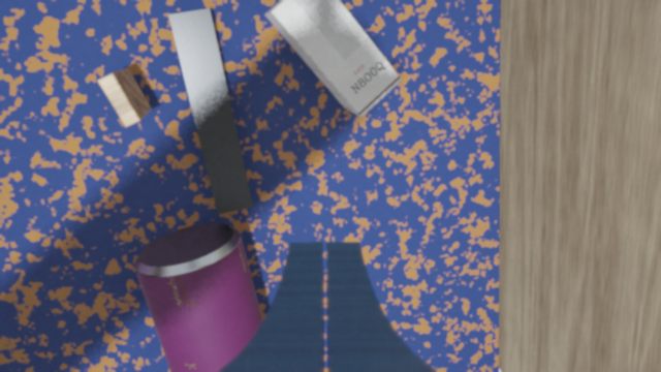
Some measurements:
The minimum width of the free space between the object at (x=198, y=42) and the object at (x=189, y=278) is 0.7 cm.
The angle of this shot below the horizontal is 70 deg.
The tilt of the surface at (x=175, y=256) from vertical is 0 deg.
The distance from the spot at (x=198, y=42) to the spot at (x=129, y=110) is 6.9 cm.
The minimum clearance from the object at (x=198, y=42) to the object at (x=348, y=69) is 3.6 cm.
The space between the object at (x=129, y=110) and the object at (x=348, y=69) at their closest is 10.1 cm.
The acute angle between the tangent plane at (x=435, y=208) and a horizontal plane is 0 deg.
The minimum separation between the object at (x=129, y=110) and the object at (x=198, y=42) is 2.8 cm.
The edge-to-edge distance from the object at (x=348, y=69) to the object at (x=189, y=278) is 11.8 cm.
